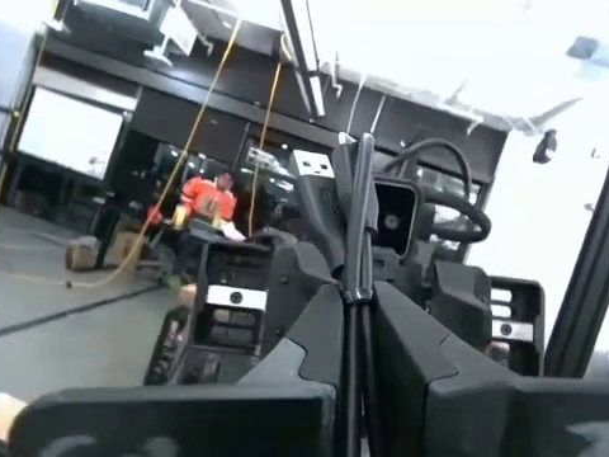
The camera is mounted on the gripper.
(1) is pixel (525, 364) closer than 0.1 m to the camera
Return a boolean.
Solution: false
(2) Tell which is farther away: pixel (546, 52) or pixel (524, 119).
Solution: pixel (524, 119)
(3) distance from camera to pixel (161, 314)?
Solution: 3.7 m
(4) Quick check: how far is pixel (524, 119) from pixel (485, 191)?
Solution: 0.8 m
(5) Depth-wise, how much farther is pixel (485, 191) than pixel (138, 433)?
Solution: 4.3 m
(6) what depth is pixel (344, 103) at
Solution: 4.5 m
